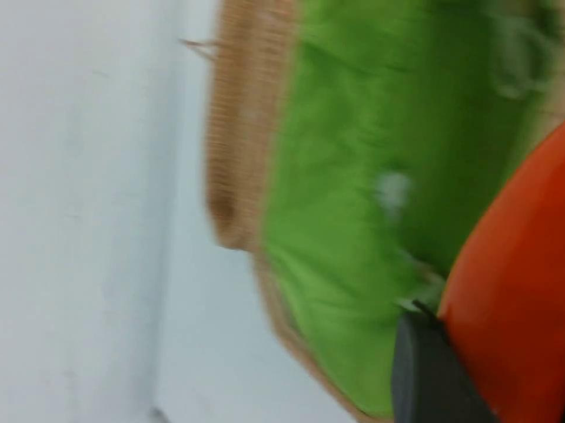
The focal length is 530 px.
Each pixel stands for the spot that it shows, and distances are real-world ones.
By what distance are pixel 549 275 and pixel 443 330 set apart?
0.074ft

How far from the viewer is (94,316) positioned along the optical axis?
61.9cm

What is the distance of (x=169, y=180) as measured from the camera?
2.016 feet

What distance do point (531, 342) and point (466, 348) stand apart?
0.01m

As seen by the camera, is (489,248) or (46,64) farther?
(46,64)

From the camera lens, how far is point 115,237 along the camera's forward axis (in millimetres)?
597

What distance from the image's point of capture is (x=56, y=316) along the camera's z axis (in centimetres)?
58.7

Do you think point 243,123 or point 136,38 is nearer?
point 243,123

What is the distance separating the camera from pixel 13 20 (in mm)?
452

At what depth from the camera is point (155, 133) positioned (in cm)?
57.9

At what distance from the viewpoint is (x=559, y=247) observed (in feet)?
0.28

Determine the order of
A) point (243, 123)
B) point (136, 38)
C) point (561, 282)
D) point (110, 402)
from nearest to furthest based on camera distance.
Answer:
1. point (561, 282)
2. point (243, 123)
3. point (136, 38)
4. point (110, 402)

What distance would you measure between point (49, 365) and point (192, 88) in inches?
13.89

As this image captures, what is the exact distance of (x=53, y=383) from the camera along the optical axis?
61.8 cm

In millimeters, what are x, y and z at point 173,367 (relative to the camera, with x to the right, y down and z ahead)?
(-138, 198, 673)

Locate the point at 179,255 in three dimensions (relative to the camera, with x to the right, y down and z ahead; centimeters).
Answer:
(-12.5, 5.3, 64.0)

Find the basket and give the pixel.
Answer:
(231, 177)
